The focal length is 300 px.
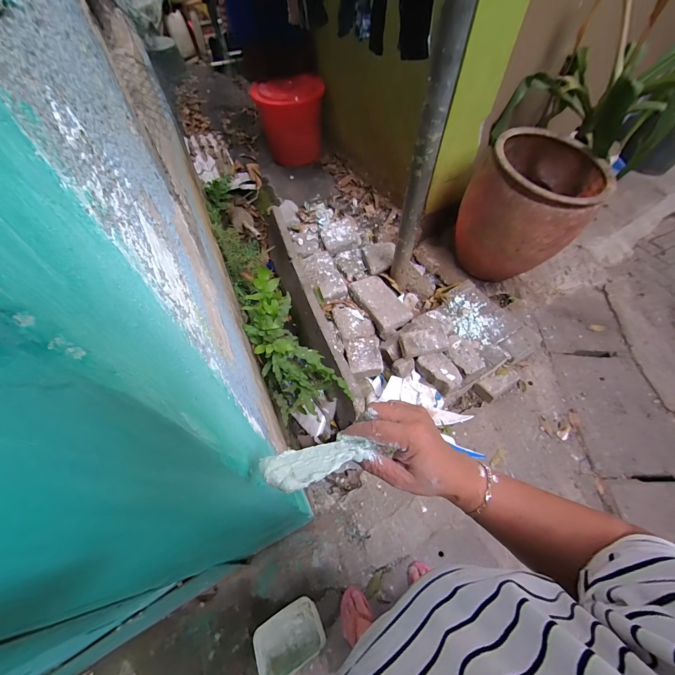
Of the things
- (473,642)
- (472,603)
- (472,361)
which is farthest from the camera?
(472,361)

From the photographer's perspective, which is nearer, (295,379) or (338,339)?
(295,379)

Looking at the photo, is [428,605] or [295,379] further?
[295,379]

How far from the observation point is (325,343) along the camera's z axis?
1494 millimetres

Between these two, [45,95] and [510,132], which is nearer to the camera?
[45,95]

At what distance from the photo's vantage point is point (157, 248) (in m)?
0.258

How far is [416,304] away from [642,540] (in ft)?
5.074

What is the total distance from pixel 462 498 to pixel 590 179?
210.6cm

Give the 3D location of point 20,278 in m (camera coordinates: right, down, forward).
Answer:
(-0.075, -0.014, 0.072)

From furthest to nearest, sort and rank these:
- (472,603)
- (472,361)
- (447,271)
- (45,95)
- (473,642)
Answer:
1. (447,271)
2. (472,361)
3. (472,603)
4. (473,642)
5. (45,95)

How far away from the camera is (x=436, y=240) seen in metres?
2.030

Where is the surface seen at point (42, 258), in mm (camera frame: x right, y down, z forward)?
(-82, -22, 85)

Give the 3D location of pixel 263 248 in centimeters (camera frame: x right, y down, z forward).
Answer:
(-55.3, -66.2, 227.9)

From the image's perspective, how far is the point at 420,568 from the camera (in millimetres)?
1079

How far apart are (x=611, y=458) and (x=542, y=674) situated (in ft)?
5.790

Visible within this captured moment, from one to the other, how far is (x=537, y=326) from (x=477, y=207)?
0.846 meters

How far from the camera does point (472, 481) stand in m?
0.318

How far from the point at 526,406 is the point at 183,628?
1695 mm

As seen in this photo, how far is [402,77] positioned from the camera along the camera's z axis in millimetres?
1476

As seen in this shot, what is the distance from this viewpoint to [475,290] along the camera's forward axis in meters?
1.850

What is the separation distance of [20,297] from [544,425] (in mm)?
1830

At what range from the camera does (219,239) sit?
69.03 inches

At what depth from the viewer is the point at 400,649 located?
24.9 centimetres
